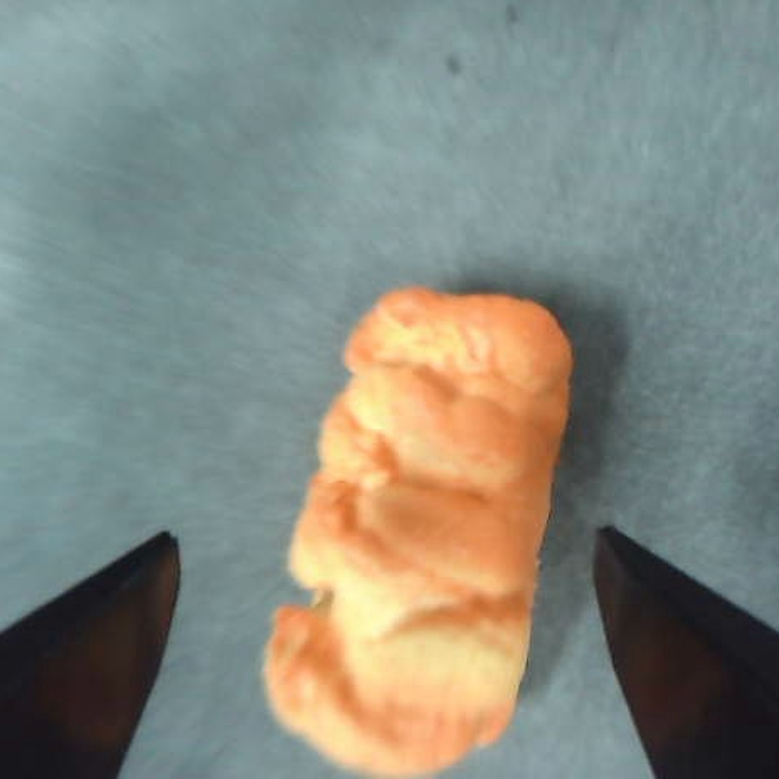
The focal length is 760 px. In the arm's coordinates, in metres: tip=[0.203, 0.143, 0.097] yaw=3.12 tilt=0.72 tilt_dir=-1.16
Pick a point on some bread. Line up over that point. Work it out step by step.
Bread: pixel (423, 519)
Spot straight below the gripper: (442, 561)
Error right in the image ≈ -0.005 m
Error up in the image ≈ 0.008 m
Image right, in the arm's axes = (cos(yaw), sin(yaw)) = (cos(3.12), sin(3.12)) = (-1.000, 0.022)
Image up, in the arm's axes = (-sin(yaw), cos(yaw)) = (-0.022, -1.000)
Move = error right · image right + error up · image up = -0.005 · (-1.000, 0.022) + 0.008 · (-0.022, -1.000) = (0.005, -0.008) m
New position = tip + move = (0.203, 0.143) + (0.005, -0.008) = (0.208, 0.135) m
Distance to move = √(0.005² + (-0.008)²) = 0.009 m
Lined up already (within 0.02 m)? 0.009 < 0.02, so yes
